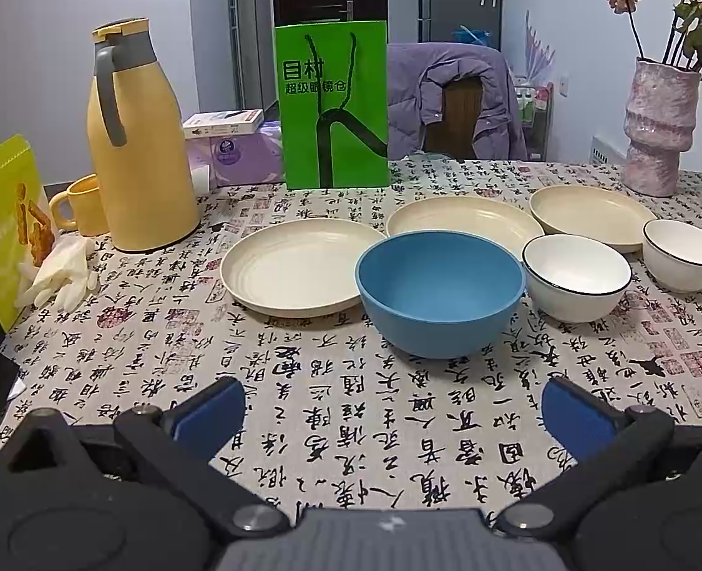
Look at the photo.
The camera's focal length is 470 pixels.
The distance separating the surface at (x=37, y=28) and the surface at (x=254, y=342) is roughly 3.455 m.
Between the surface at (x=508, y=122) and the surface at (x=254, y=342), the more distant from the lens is the surface at (x=508, y=122).
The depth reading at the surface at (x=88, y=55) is 2.533 m.
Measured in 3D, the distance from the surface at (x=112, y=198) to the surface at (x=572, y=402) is 0.632 m.
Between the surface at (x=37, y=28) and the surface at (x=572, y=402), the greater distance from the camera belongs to the surface at (x=37, y=28).
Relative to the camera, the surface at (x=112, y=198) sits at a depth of 0.584 m.
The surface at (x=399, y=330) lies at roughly 0.376 m from the camera.
